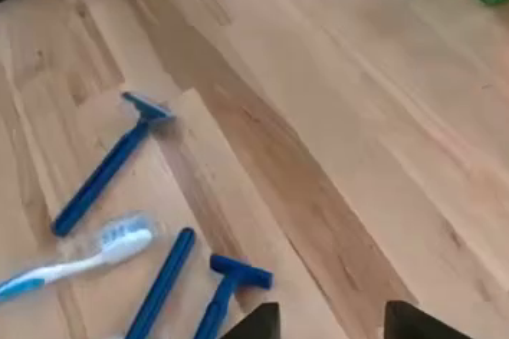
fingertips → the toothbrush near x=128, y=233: 216 mm
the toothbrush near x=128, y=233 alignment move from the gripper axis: left: 116 mm / down: 44 mm
